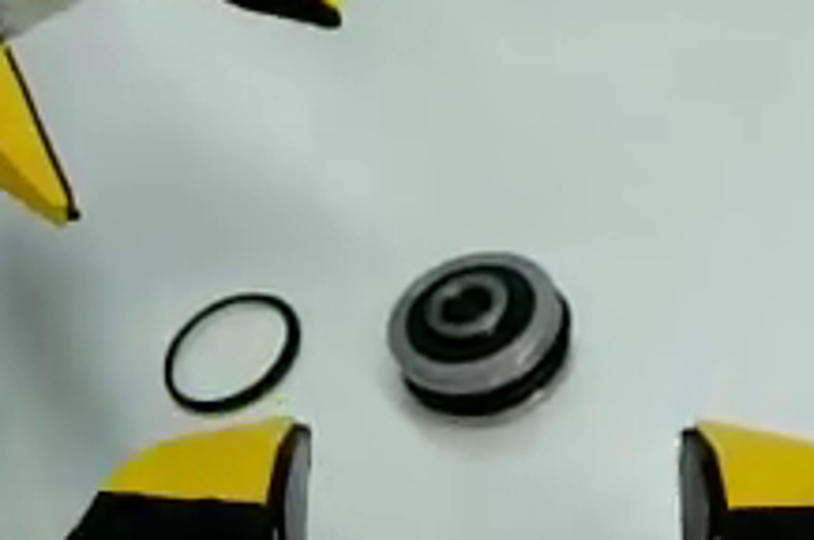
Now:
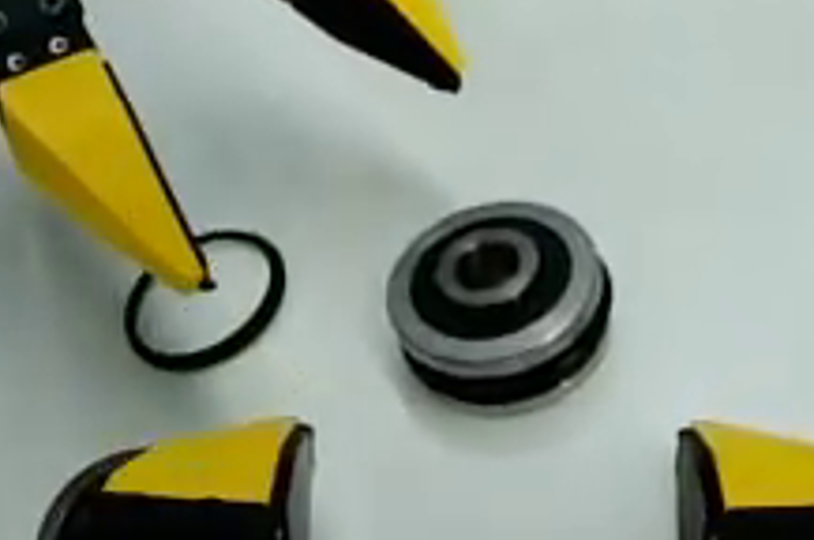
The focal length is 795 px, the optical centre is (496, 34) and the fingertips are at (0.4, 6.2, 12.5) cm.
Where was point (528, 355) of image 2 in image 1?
[504, 373]
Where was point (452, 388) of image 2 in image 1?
[442, 404]
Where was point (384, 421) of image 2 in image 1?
[386, 437]
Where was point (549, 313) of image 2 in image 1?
[519, 338]
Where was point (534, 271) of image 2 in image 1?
[504, 307]
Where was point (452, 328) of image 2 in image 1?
[441, 355]
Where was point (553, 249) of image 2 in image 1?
[519, 288]
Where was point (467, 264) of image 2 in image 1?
[450, 305]
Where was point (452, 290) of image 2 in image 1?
[439, 326]
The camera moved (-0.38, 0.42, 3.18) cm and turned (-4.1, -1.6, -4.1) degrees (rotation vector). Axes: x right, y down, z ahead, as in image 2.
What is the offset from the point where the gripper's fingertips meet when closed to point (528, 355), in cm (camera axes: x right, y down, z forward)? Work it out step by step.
In image 1: (504, 373)
Lens distortion: too large to triangulate
Depth by eye ≈ 12.9 cm
Right of the camera ≈ 0.6 cm
Down from the camera ≈ 5.5 cm
Offset = (right, down, depth) - fingertips = (0.6, 5.5, 12.9) - (0.4, 6.2, 12.5) = (0.2, -0.7, 0.4) cm
Between the fingers? yes
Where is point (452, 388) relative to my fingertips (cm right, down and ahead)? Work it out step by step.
In image 1: (442, 404)
Lens distortion: too large to triangulate
Depth by eye ≈ 13.5 cm
Right of the camera ≈ -0.8 cm
Down from the camera ≈ 6.5 cm
Offset = (right, down, depth) - fingertips = (-0.8, 6.5, 13.5) - (0.4, 6.2, 12.5) = (-1.2, 0.3, 1.0) cm
Between the fingers? maybe
